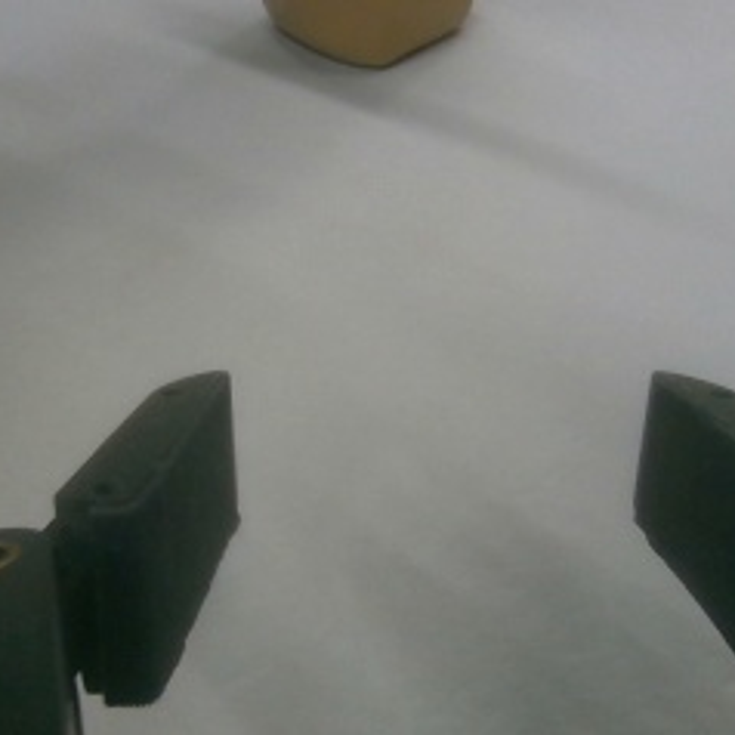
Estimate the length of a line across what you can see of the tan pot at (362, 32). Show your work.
Actual size ≈ 6.2 cm
Edge pixels: (285, 33), (452, 33)
Size in pixels = 452 - 285 = 167 px
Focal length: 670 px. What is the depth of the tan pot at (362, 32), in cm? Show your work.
Distance = focal length · actual size / size in pixels = 670 · 6.2 / 167 = 24.9 cm
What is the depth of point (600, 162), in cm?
20.1
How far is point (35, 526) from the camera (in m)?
0.137
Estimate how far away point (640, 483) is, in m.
0.098
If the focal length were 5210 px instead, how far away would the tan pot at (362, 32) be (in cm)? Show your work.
Distance = focal length · actual size / size in pixels = 5210 · 6.2 / 167 = 193.4 cm
